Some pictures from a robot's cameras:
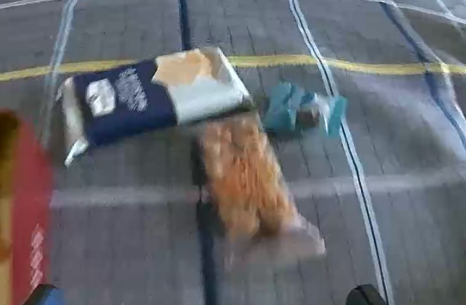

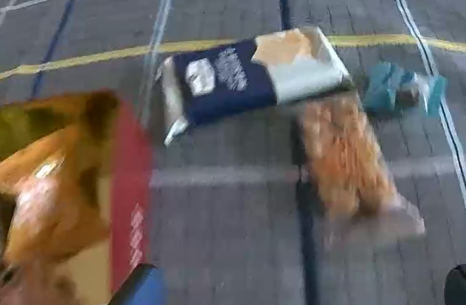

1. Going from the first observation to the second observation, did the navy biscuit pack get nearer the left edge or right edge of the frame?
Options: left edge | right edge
right edge
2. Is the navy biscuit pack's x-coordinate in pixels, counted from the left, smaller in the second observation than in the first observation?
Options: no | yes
no
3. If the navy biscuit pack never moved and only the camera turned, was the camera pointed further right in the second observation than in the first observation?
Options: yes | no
no
